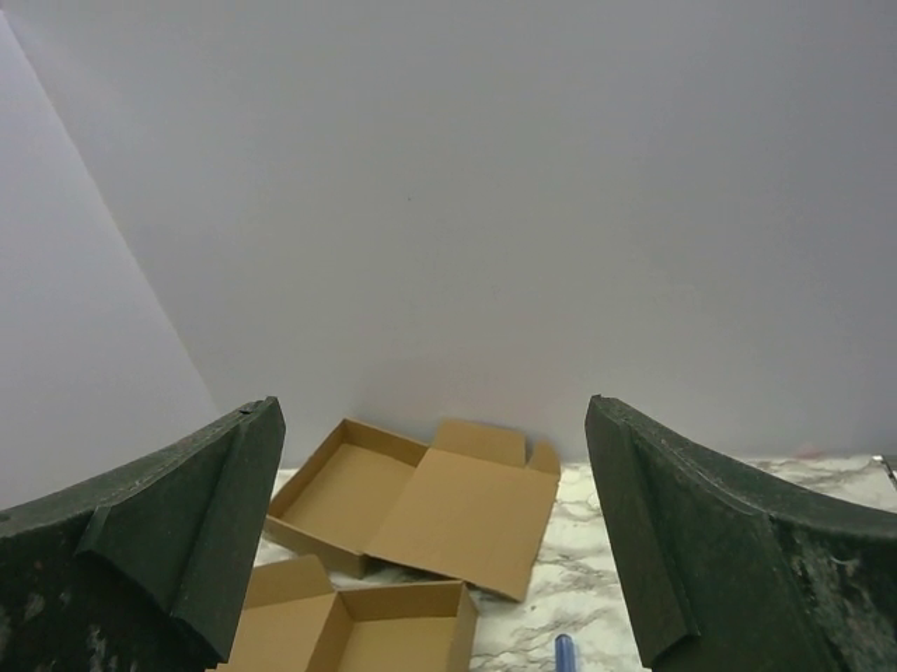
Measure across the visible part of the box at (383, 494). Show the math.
Actual span ≈ 43.4 cm
Edge pixels: (289, 480), (546, 518)
Span in the image = √((546 - 289)² + (518 - 480)²) = 260 px
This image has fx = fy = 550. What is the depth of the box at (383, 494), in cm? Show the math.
Distance = focal length · actual span / span in the image = 550 · 43.4 / 260 = 91.8 cm
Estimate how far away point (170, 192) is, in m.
0.942
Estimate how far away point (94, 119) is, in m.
0.916
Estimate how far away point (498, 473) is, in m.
0.936
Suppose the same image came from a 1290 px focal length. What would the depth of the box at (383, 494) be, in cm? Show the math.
Distance = focal length · actual span / span in the image = 1290 · 43.4 / 260 = 215.3 cm
